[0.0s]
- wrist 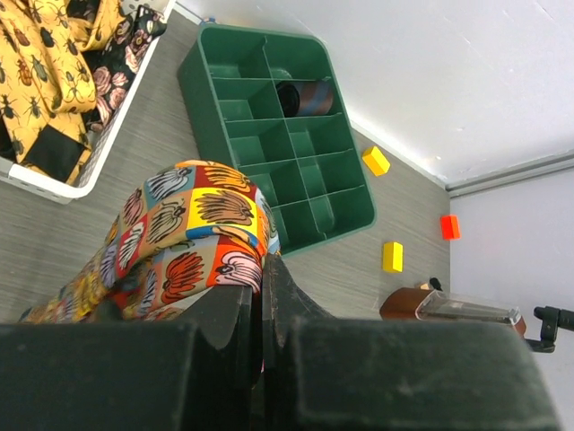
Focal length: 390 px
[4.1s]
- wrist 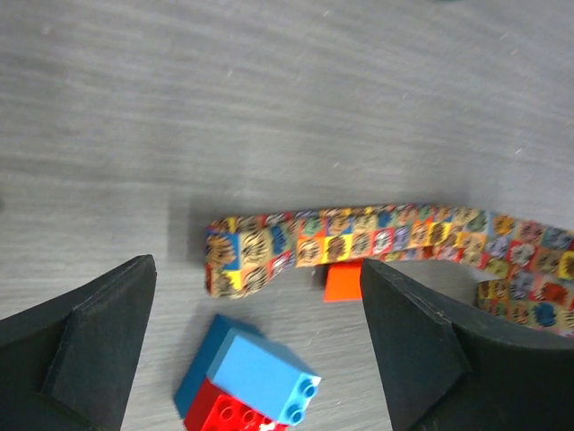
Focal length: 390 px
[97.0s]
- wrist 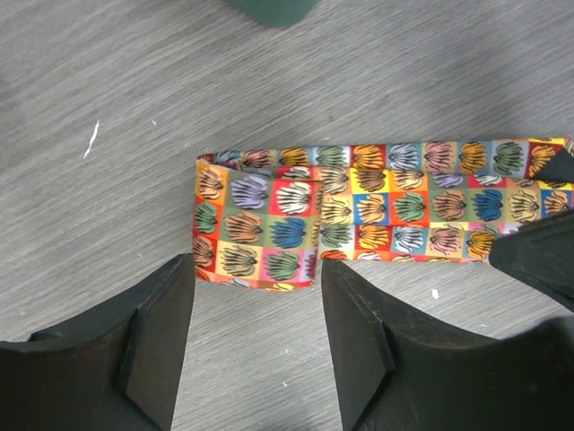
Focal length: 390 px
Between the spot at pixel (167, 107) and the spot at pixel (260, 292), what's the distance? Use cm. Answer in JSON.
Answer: {"estimate_cm": 13.2}
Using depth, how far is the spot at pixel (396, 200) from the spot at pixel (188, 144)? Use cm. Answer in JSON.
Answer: {"estimate_cm": 13.3}
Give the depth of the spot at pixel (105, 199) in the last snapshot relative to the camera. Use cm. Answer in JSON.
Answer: {"estimate_cm": 24.3}
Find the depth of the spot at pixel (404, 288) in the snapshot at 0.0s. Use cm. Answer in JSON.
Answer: {"estimate_cm": 74.2}
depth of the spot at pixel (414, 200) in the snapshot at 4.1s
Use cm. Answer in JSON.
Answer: {"estimate_cm": 32.3}
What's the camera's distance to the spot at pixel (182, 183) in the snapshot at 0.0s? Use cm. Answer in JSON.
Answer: {"estimate_cm": 13.7}
